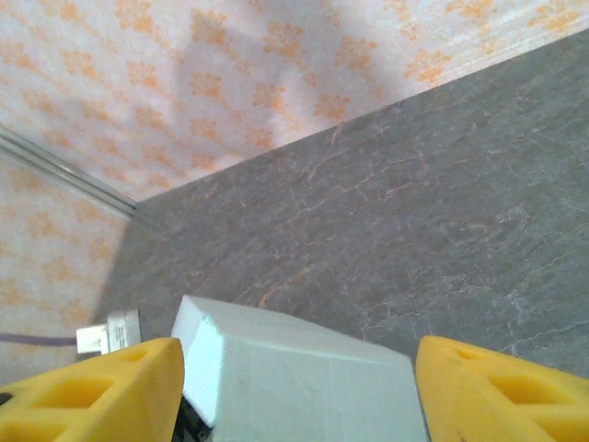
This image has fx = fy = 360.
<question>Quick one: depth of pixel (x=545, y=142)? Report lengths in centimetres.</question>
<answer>36.6 cm</answer>
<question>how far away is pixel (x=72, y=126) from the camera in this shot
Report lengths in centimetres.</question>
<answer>65.2 cm</answer>
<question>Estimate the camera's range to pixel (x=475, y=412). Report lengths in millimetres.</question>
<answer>64 mm</answer>
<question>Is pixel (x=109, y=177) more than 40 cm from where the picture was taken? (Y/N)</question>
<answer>Y</answer>
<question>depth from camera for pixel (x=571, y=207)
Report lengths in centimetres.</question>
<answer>32.5 cm</answer>
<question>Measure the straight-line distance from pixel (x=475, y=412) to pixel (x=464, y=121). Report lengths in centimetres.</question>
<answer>43.6 cm</answer>
